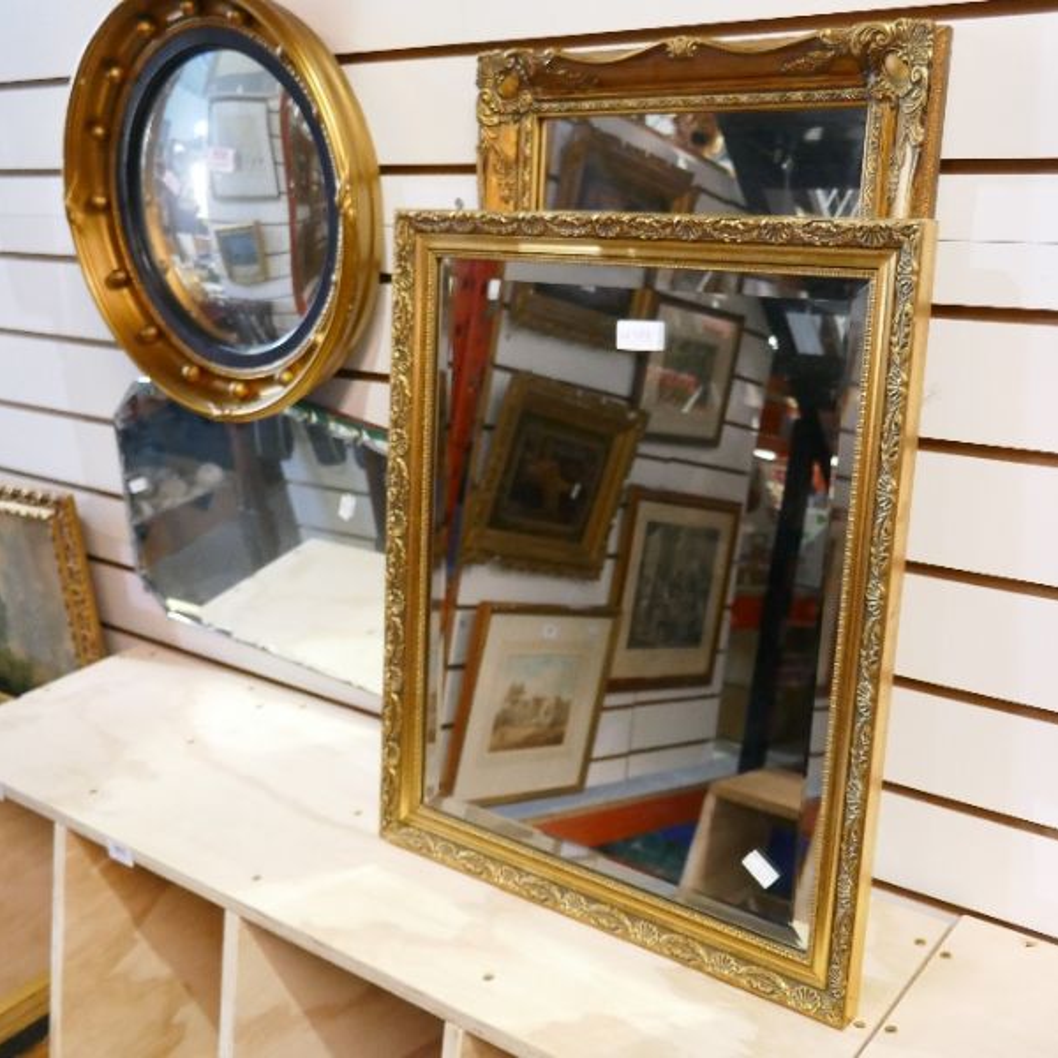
At its longest, the gold picture frame at <861, 628> measures roughly 0.60 m.
Measured from the camera, the gold picture frame at <861, 628> is 1.09 m away.
In real life, the black inner band on round mirror at <235, 200> is about 0.36 m long.
The distance of the black inner band on round mirror at <235, 200> from the gold picture frame at <861, 628> is about 0.83 m.
The black inner band on round mirror at <235, 200> sits 1.52 m from the camera.
